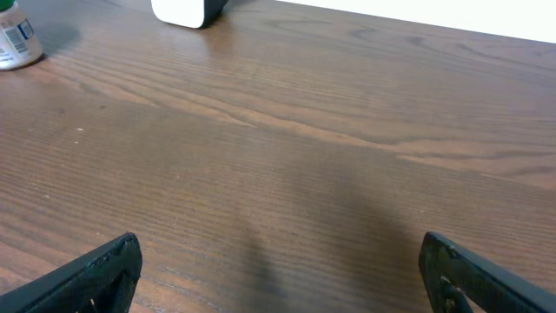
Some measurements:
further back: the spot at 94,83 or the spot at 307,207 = the spot at 94,83
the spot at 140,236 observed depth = 0.20 m
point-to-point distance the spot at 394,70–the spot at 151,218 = 0.34 m
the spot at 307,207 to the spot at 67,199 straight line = 0.19 m
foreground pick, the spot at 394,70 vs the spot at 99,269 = the spot at 99,269
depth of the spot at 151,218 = 0.21 m
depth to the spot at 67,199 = 0.22 m
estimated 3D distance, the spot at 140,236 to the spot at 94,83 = 0.22 m
